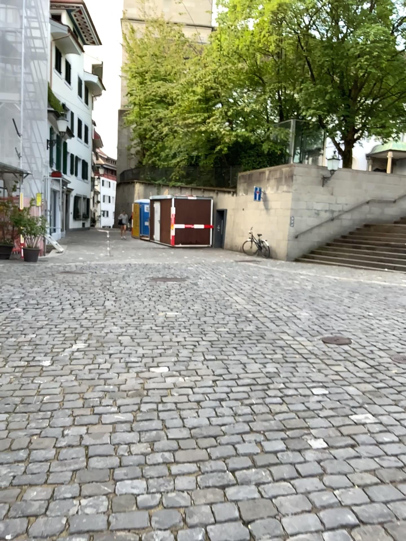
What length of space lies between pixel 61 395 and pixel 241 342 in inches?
80.1

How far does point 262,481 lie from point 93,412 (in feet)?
4.15

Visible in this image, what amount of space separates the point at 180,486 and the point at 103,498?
14.3 inches

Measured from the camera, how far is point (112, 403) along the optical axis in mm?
3121

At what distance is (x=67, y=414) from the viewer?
295cm

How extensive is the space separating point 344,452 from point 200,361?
5.75 ft

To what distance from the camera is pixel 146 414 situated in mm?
2975

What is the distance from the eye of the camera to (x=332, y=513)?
202 cm

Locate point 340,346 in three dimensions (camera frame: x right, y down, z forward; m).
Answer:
(1.39, 0.79, 4.61)

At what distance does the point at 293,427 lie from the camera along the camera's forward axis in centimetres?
281

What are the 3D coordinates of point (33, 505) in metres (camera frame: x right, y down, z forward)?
(-0.77, 1.07, 2.05)

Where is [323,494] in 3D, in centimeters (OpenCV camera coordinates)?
(57, 107, 215)

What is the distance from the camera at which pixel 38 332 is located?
484 centimetres

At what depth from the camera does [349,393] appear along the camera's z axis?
3.37 m

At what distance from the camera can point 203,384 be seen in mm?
3512

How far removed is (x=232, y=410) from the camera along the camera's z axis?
306 centimetres
